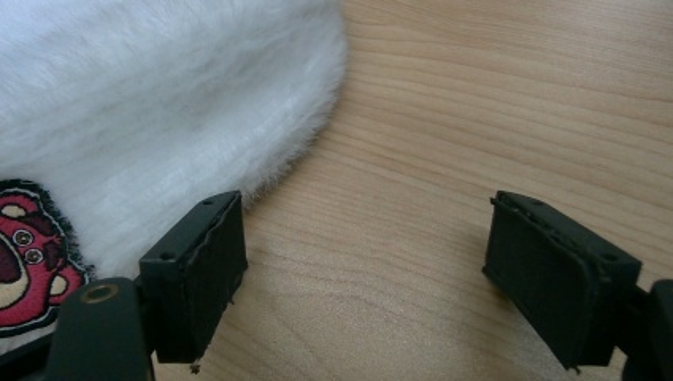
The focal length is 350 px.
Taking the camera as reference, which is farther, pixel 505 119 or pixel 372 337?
pixel 505 119

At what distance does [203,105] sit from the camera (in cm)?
11.3

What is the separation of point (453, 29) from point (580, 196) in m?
0.091

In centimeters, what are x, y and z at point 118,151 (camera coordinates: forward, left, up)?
(10.8, 6.9, 1.3)

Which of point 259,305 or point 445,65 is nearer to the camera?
point 259,305

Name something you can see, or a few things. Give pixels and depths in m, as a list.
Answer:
- hat [159,102]: 0.110 m

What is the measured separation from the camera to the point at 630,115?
128 mm

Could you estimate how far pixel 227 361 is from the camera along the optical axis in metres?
0.088

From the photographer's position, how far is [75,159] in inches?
4.13

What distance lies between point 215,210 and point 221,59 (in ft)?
0.191

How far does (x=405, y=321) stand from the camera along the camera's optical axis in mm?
92

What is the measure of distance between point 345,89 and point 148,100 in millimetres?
70

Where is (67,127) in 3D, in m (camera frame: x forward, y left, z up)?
(0.104, 0.081, 0.019)

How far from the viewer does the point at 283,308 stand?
94 millimetres

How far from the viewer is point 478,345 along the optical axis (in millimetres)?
89

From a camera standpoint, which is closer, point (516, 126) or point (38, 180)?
point (38, 180)

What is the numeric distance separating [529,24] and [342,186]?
0.402 ft

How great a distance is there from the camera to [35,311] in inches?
3.60
